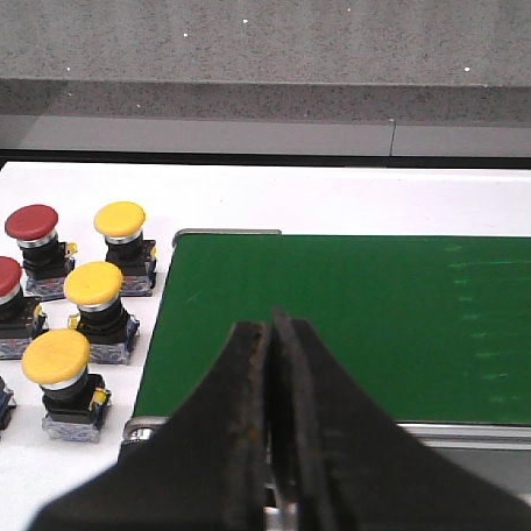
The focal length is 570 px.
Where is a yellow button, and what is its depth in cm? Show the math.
Pixel: (55, 356)
Opposite edges: (22, 356), (89, 356)
Size in the image = 89 - 22 = 67 px
True size ≈ 3.8 cm
Depth = focal length × true size / size in the image = 570 × 3.8 / 67 = 32.3 cm
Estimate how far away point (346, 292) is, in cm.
37.6
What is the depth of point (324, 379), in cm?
9.1
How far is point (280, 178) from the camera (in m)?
0.59
